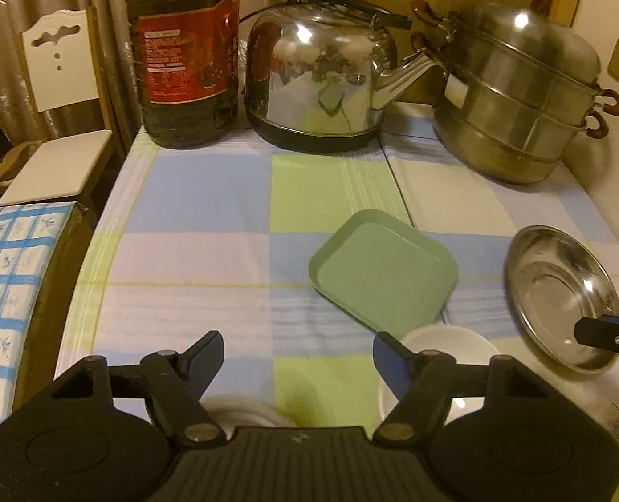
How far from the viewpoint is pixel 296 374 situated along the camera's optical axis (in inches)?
10.80

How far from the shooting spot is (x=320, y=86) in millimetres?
405

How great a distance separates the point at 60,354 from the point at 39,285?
0.517m

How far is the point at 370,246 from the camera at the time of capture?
1.217 ft

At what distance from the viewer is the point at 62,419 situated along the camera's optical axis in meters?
0.051

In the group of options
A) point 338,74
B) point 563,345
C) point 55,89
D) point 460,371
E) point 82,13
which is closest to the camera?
point 460,371

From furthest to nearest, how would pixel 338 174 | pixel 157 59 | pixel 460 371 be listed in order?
pixel 338 174 → pixel 157 59 → pixel 460 371

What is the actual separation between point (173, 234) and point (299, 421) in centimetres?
24.0

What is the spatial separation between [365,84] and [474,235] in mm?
248

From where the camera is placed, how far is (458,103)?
436 mm

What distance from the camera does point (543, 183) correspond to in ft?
1.637

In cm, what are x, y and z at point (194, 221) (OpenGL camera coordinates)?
(-13.3, 3.5, -37.0)

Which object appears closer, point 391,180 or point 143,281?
point 143,281

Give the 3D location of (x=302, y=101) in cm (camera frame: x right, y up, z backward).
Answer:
(-0.9, 20.3, -42.0)

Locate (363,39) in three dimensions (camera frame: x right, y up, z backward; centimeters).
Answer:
(7.2, 27.9, -36.9)

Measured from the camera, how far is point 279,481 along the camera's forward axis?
0.151 feet

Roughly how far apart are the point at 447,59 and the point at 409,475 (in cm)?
53.9

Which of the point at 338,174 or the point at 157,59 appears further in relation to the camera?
the point at 338,174

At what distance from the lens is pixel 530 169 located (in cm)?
43.5

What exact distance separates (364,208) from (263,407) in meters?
0.278

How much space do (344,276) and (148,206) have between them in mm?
253

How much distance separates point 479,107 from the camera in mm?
408
